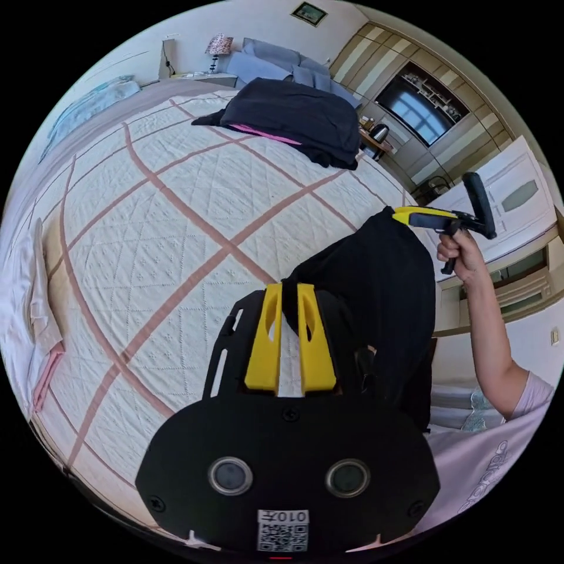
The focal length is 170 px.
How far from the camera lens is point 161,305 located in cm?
14.0

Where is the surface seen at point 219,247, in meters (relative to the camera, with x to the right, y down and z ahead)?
(-0.075, -0.047, 0.179)

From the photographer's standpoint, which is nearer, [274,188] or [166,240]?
[166,240]

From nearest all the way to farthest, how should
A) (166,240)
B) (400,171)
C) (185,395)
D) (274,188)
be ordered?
1. (185,395)
2. (166,240)
3. (274,188)
4. (400,171)

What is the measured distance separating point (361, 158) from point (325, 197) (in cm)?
33.4

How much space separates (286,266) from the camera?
20.4cm

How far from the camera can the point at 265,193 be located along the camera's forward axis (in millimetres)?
226

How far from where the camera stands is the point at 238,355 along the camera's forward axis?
2.80 inches

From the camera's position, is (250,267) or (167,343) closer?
(167,343)

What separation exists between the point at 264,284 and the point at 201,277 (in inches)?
2.76

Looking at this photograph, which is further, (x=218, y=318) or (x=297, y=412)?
(x=218, y=318)

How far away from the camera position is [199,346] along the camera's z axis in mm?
144

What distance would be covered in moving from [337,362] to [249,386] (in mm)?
40

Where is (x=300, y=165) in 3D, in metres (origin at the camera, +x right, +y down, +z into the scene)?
(0.033, -0.249, 0.279)

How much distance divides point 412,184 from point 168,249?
347.1 cm

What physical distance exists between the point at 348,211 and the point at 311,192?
0.08 m

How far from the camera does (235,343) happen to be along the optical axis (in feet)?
0.25

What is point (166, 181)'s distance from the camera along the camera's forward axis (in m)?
0.18

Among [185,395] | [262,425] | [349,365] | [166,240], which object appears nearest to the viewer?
[262,425]

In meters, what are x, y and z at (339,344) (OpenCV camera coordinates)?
(0.027, 0.028, 0.076)

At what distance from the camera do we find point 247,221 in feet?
0.66

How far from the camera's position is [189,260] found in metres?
0.16

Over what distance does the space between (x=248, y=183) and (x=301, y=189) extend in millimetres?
91
